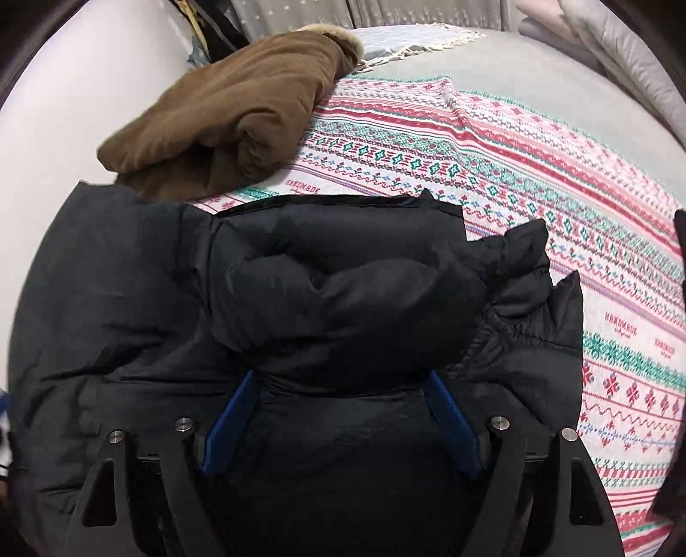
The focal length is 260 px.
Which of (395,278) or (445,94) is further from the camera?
(445,94)

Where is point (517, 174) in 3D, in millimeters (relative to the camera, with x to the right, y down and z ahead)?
(174, -129, 196)

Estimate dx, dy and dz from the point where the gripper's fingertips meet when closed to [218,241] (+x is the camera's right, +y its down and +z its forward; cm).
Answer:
(-6.9, -7.1, 0.4)

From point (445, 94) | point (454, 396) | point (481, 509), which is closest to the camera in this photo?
point (481, 509)

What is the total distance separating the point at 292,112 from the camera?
7.96 inches

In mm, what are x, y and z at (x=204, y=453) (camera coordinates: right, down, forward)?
(-38, 42, 59)

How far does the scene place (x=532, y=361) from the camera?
0.350ft

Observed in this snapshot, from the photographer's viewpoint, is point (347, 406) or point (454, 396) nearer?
point (454, 396)

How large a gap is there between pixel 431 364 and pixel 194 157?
0.322m

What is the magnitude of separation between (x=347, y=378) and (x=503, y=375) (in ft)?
0.262

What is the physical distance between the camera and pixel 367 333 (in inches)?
4.27

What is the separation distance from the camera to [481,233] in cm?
18.3

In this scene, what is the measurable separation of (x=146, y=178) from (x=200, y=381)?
0.296 meters

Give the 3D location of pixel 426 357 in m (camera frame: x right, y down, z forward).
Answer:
(0.040, 0.025, 0.118)

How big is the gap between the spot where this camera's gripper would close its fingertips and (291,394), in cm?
2.9

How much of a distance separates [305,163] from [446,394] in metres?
0.260

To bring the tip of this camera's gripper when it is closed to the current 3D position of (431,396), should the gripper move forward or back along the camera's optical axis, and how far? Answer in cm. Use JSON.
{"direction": "back", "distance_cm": 2.7}

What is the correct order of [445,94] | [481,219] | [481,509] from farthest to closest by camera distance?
[445,94] → [481,219] → [481,509]

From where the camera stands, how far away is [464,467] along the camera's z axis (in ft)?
0.202

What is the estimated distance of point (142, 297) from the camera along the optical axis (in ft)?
0.379

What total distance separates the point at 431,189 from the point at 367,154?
8.1 cm

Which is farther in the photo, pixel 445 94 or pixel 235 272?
pixel 445 94

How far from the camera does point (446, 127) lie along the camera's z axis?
0.234 m

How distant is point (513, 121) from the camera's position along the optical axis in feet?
0.740

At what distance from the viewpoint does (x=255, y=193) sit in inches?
10.04

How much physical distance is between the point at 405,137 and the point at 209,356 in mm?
275

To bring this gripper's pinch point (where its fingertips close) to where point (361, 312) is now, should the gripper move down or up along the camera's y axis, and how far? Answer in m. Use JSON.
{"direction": "up", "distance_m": 0.033}
